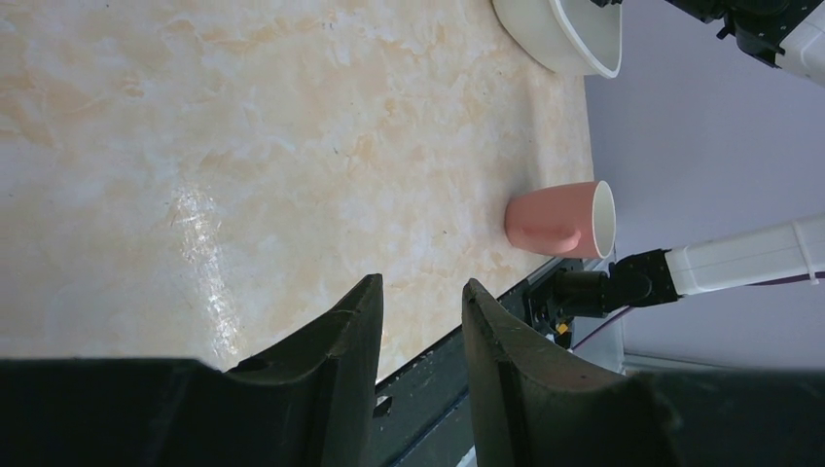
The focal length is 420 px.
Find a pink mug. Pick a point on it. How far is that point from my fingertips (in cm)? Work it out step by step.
Where the fingertips would meet: pixel (419, 288), depth ≈ 14.9 cm
Pink mug: pixel (559, 219), depth ≈ 42.6 cm
Forward = object depth − fingertip depth = 42.6 − 14.9 = 27.7 cm
Right of the fingertips ≈ 14.2 cm
Down from the fingertips ≈ -3.4 cm
Total distance = √(forward² + right² + down²) = √(27.7² + 14.2² + (-3.4)²) = 31.3 cm
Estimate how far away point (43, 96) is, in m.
0.17
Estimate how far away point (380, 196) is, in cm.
32.9
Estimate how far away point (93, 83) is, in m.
0.19
